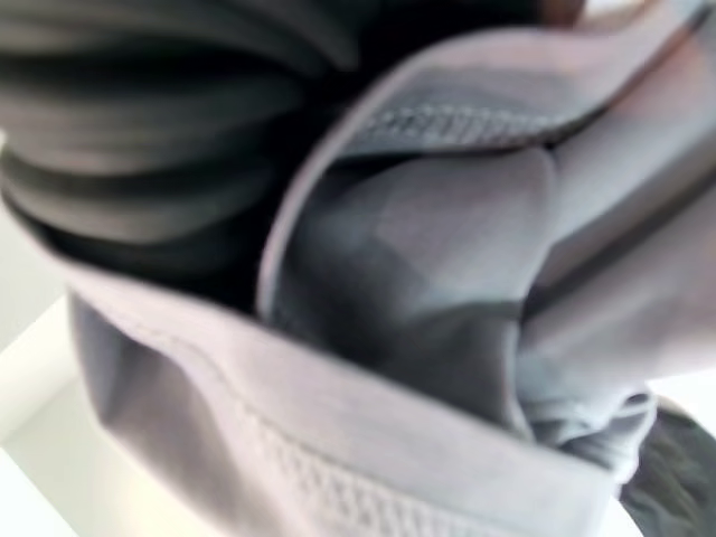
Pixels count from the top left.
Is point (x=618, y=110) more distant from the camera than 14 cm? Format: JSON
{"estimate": false}
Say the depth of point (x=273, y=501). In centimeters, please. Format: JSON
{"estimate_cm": 6.7}
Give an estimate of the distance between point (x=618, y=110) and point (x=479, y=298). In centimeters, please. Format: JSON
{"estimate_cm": 4.8}
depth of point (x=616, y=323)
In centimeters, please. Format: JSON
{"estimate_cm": 8.3}
